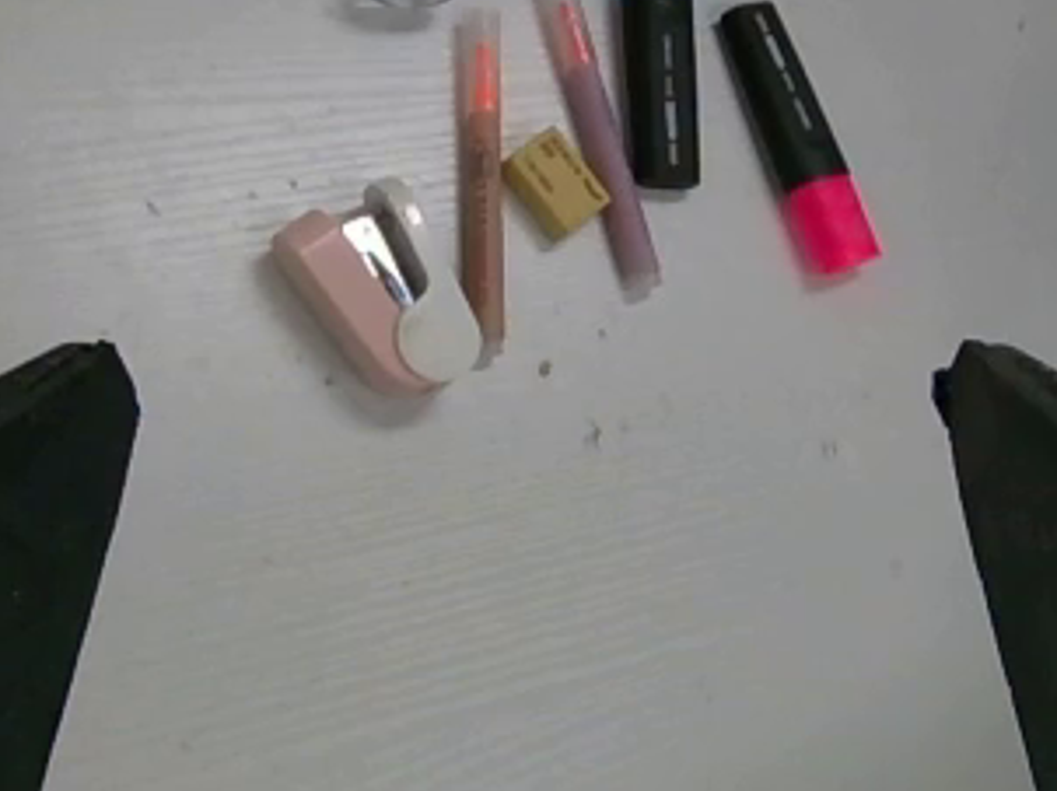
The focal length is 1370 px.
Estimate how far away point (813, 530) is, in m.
0.463
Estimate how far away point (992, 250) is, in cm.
53.4
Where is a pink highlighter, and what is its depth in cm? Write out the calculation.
Pixel: (796, 134)
Endpoints: (740, 4), (847, 274)
Apparent span = sqrt((847 - 740)^2 + (274 - 4)^2) = 290 px
Real span: about 10.6 cm
Distance = focal length * real span / apparent span = 1370 * 10.6 / 290 = 50.1 cm
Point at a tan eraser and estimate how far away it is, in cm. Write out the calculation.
Pixel: (554, 183)
Endpoints: (525, 145), (581, 225)
Apparent span = sqrt((581 - 525)^2 + (225 - 145)^2) = 98 px
Real span: about 3.2 cm
Distance = focal length * real span / apparent span = 1370 * 3.2 / 98 = 44.7 cm
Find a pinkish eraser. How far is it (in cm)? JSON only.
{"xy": [365, 295], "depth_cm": 39.7}
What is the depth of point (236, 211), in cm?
41.3
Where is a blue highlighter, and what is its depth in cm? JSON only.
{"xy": [659, 40], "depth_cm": 48.1}
